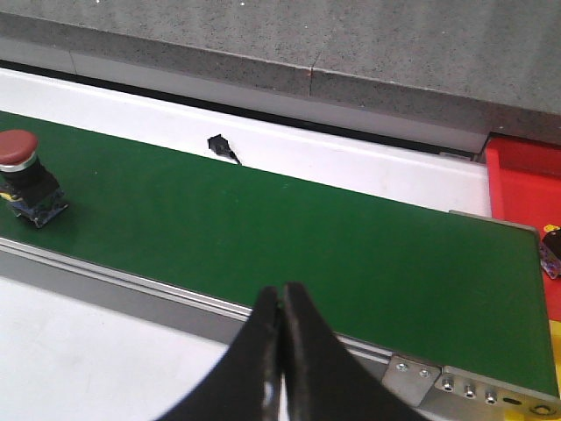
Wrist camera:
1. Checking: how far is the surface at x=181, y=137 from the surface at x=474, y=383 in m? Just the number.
0.432
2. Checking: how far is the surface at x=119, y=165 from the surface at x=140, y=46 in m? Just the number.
0.221
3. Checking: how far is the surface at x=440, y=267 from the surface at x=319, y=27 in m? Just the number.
0.386
